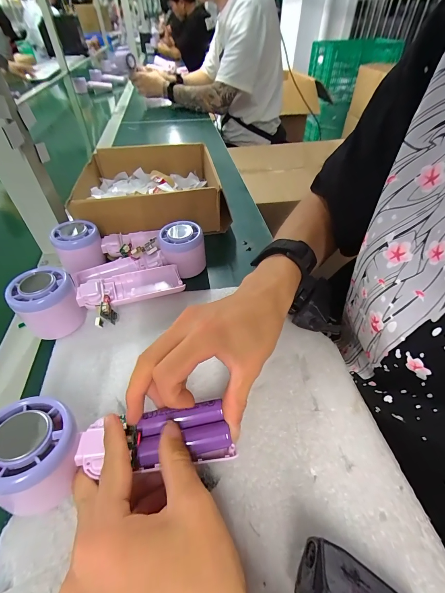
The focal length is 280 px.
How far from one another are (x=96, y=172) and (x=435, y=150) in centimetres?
49.8

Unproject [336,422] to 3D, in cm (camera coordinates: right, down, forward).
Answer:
(9.4, 10.3, 22.7)

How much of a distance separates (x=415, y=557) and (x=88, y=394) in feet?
0.862

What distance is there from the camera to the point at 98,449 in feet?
0.627

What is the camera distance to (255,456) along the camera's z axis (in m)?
0.214

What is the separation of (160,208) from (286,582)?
0.384 metres

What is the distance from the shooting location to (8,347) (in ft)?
0.916

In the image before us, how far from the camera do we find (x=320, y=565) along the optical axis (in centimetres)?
14.3

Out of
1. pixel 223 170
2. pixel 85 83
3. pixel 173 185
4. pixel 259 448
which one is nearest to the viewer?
pixel 259 448

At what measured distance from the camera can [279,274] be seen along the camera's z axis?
0.815ft

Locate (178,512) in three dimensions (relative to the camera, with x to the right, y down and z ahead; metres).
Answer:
(-0.023, 0.112, 0.143)

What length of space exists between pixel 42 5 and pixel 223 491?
8.406 ft

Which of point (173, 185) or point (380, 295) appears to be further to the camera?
point (173, 185)

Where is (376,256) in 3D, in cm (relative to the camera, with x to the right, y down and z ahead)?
(12.4, -3.2, 22.4)

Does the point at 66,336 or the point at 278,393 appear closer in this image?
the point at 278,393

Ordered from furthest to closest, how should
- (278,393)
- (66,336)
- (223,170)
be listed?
(223,170) > (66,336) > (278,393)

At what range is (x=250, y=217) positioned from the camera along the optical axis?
46.4 cm

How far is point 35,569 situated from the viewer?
17.0 cm

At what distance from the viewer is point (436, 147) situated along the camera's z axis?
18.7cm

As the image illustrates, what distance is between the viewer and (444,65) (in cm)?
17.7

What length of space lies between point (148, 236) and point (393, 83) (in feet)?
1.032

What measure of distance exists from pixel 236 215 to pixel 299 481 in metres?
0.380
